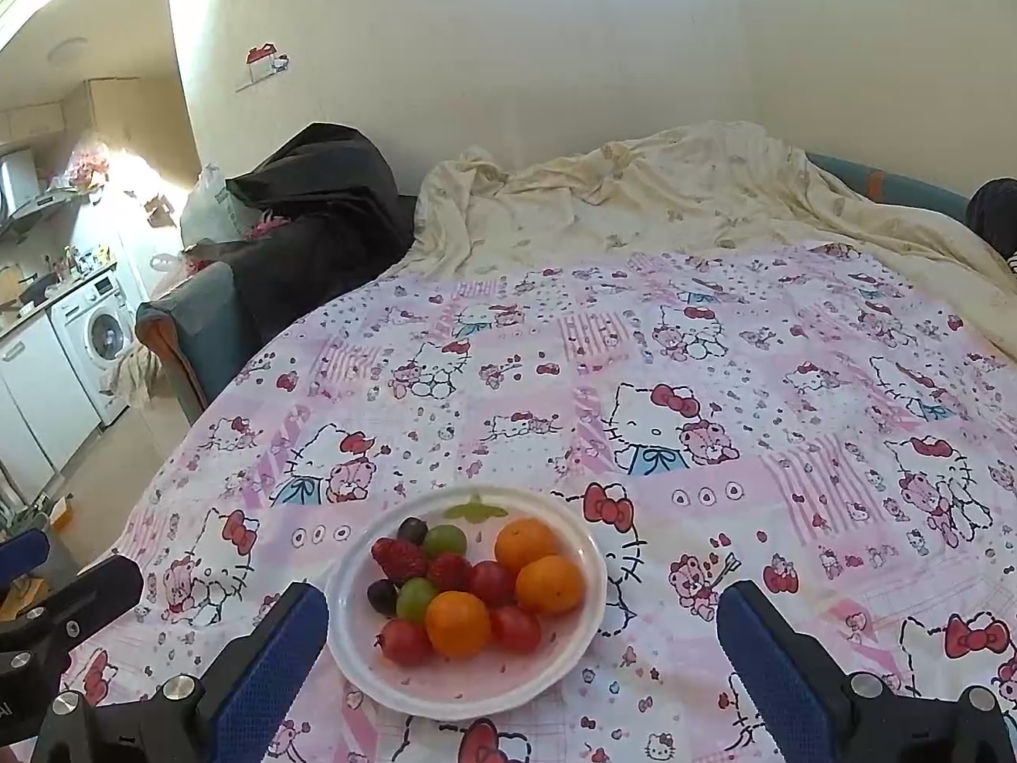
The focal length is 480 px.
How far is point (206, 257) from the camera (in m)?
0.68
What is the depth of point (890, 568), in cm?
25.1
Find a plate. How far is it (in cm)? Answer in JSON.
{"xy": [495, 681], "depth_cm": 27.6}
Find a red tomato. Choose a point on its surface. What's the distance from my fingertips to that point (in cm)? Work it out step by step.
Where the fingertips would meet: at (525, 582), depth ≈ 12.9 cm
Red tomato: at (512, 625), depth ≈ 28.8 cm
Forward = object depth − fingertip depth = 28.8 − 12.9 = 15.9 cm
Right of the fingertips ≈ -0.7 cm
Down from the fingertips ≈ 7.4 cm
Distance = √(forward² + right² + down²) = √(15.9² + (-0.7)² + 7.4²) = 17.6 cm
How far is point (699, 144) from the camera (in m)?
1.19
